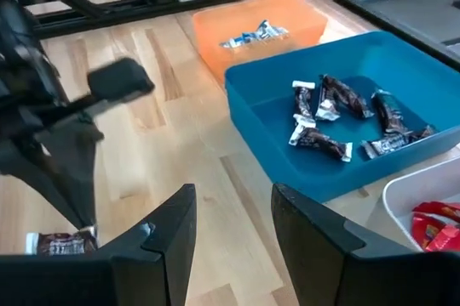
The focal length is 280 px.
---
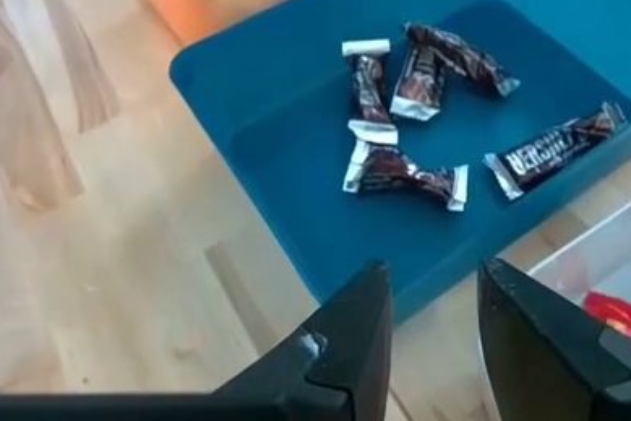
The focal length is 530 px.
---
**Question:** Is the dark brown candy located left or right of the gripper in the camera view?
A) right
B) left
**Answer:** A

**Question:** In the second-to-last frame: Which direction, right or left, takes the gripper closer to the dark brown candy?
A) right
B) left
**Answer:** A

